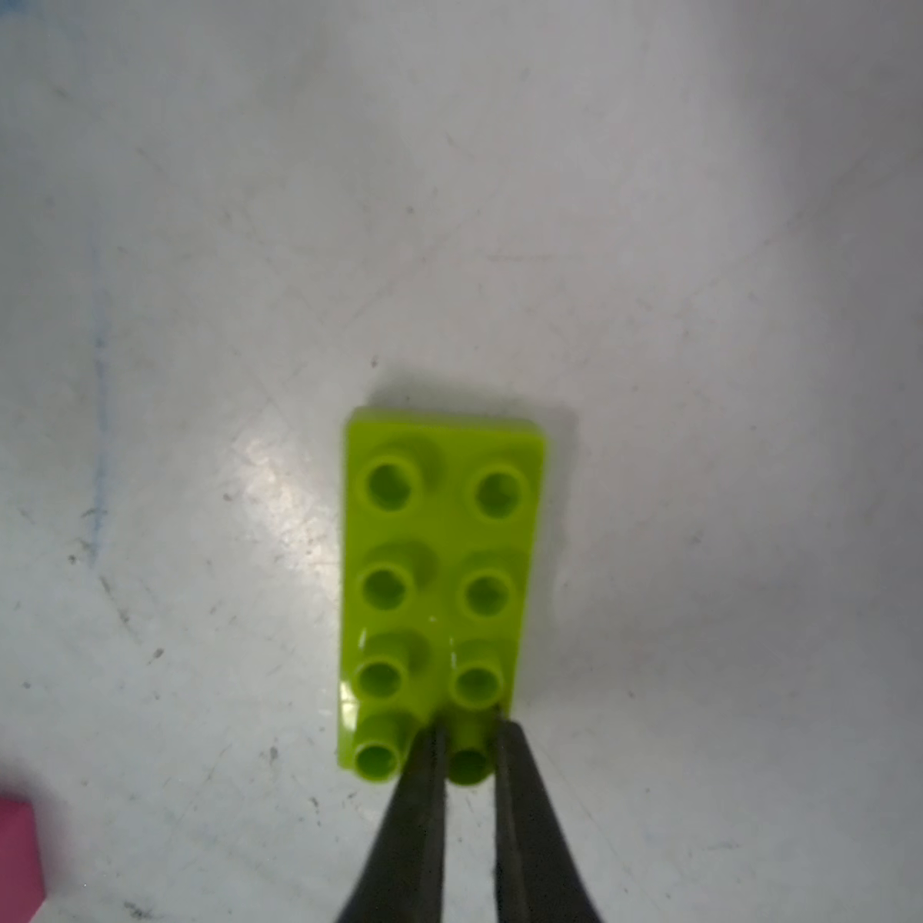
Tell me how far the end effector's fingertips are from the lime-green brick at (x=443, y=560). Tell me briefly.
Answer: The separation between the fingertips and the lime-green brick at (x=443, y=560) measures 3.7 centimeters.
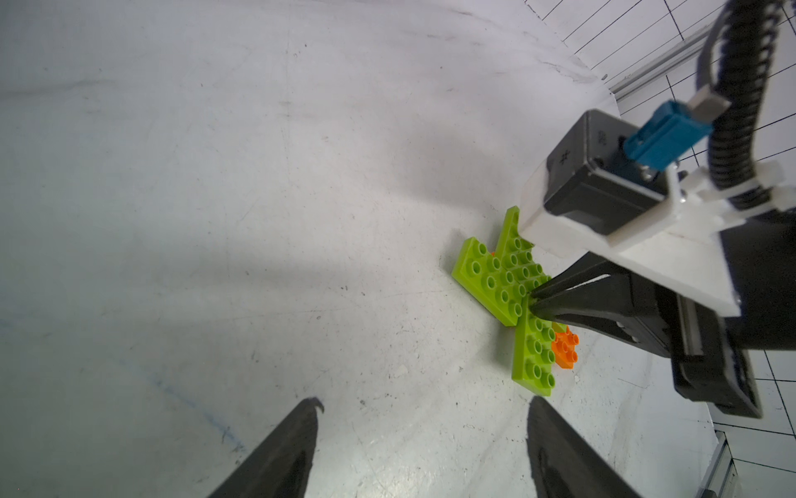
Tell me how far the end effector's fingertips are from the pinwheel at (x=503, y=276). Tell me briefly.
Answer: The separation between the fingertips and the pinwheel at (x=503, y=276) measures 13.4 centimeters.
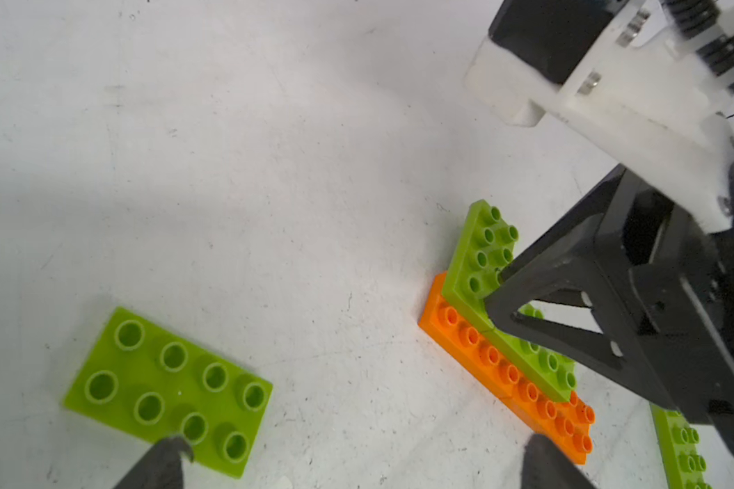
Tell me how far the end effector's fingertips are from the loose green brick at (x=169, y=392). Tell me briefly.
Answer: The separation between the fingertips and the loose green brick at (x=169, y=392) measures 8.2 centimeters.
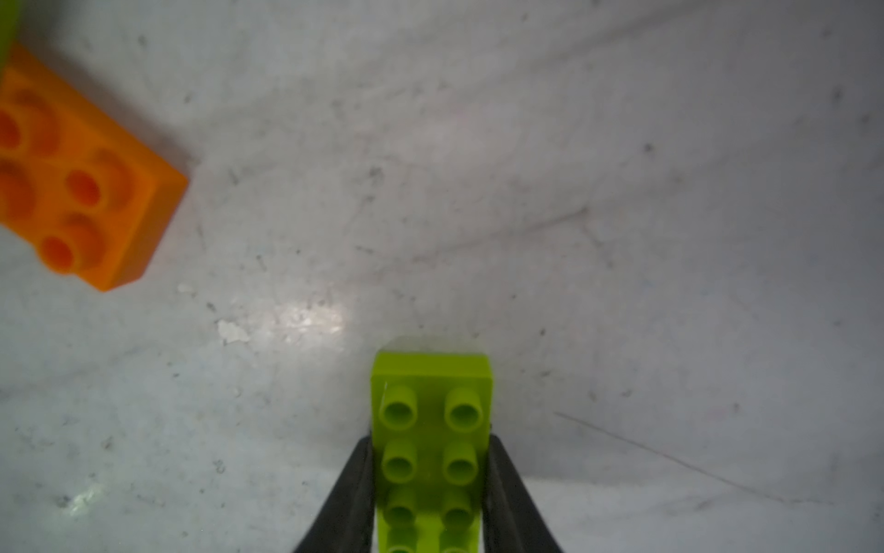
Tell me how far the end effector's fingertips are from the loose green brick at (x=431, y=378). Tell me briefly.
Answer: The separation between the fingertips and the loose green brick at (x=431, y=378) measures 3.3 centimeters.
